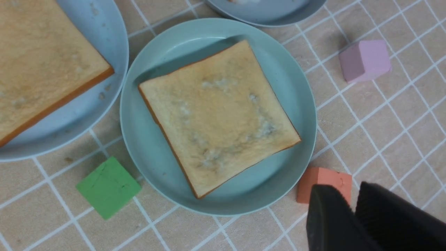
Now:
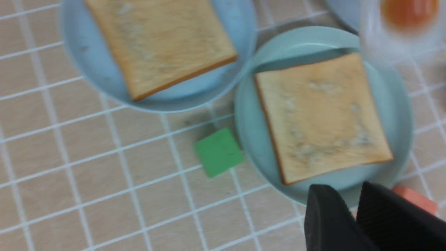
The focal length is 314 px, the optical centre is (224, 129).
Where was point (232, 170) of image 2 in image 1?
[135, 199]
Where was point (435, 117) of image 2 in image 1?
[335, 88]
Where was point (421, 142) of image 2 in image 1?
[327, 116]
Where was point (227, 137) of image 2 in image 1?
[115, 166]
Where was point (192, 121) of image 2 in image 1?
[75, 155]
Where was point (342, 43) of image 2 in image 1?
[229, 32]
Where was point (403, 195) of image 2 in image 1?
[318, 177]
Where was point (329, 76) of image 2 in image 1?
[220, 70]
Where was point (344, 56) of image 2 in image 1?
[233, 46]
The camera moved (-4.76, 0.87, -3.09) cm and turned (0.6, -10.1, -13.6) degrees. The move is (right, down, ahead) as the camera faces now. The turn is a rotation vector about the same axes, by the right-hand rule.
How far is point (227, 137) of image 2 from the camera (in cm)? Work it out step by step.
Match in image 1: (115, 166)
Lens distortion: small
Corrected for the turn = (115, 166) rotated by (-0.6, 10.1, 13.6) degrees = (168, 148)
Disparity in x = 168 − 227 = -59 px
Pixels from centre = 168 − 224 = -56 px
Depth = (focal length × move right − pixels from centre × move ahead) / disparity = (314 × (-4.76) − (-56) × (-3.09)) / (-59) = (-1494.64 − 173.04) / (-59) = -1667.68 / (-59) = 28.3 cm
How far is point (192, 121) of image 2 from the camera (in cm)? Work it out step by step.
Match in image 1: (75, 155)
Lens distortion: small
Corrected for the turn = (75, 155) rotated by (-0.6, 10.1, 13.6) degrees = (136, 129)
Disparity in x = 136 − 192 = -56 px
Pixels from centre = 136 − 224 = -88 px
Depth = (focal length × move right − pixels from centre × move ahead) / disparity = (314 × (-4.76) − (-88) × (-3.09)) / (-56) = (-1494.64 − 271.92) / (-56) = -1766.56 / (-56) = 31.5 cm
